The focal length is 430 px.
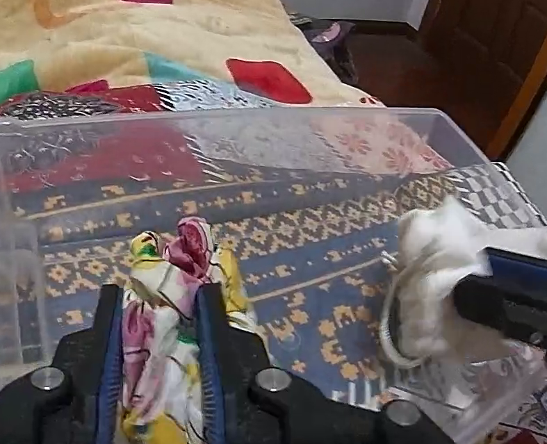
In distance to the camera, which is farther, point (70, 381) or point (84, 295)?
point (84, 295)

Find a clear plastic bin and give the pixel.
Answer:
(137, 138)

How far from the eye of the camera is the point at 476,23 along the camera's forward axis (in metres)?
1.767

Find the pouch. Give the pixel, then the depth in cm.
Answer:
[436,291], 16.7 cm

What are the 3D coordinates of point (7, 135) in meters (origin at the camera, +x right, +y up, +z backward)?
(-0.096, 0.032, -0.132)

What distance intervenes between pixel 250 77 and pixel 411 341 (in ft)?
1.273

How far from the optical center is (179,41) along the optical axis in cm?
46.0

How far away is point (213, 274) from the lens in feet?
0.406

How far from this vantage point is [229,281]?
0.432ft

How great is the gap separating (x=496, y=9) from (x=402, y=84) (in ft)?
2.118

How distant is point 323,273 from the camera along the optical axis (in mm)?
233

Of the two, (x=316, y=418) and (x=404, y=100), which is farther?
(x=404, y=100)

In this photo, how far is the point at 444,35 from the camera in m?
1.959

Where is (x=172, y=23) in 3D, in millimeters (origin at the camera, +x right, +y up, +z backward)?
(-115, 244, -475)

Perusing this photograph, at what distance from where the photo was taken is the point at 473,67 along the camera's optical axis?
1.863 metres

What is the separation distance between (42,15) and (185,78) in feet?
0.783

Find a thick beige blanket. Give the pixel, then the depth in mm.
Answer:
[96, 13], 445 mm

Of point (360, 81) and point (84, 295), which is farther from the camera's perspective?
point (360, 81)

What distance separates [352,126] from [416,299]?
10.2 centimetres

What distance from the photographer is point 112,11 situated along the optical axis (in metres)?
0.453
